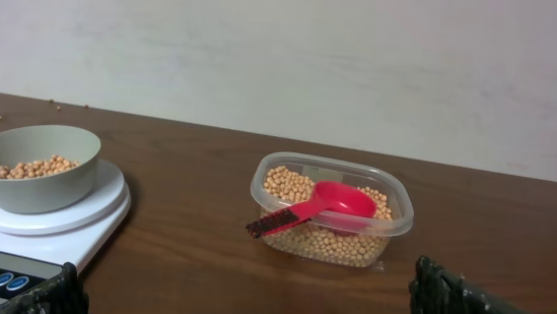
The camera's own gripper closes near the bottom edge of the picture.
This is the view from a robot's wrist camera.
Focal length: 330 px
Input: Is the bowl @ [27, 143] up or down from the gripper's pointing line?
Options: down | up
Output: down
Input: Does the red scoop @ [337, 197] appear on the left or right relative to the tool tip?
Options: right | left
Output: right
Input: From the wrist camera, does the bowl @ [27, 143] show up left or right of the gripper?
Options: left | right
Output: left
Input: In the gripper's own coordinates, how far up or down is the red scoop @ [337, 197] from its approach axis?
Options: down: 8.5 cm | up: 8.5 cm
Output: down: 8.5 cm
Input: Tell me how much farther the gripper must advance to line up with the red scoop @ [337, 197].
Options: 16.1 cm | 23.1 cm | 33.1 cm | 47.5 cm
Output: 23.1 cm
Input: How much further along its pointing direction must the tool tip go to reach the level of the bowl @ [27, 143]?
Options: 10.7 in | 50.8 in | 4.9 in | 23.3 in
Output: 10.7 in
